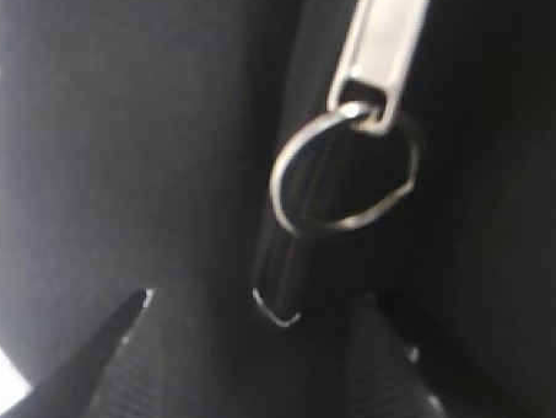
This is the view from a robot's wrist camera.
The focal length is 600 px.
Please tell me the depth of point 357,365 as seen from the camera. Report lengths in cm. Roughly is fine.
11 centimeters, roughly.
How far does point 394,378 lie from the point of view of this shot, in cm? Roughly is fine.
Roughly 9 centimeters.
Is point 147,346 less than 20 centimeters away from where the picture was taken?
yes
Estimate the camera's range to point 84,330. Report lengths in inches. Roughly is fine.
6 inches from the camera.
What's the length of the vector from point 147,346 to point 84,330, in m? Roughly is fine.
Straight line: 0.06 meters.
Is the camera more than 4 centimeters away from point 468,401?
yes
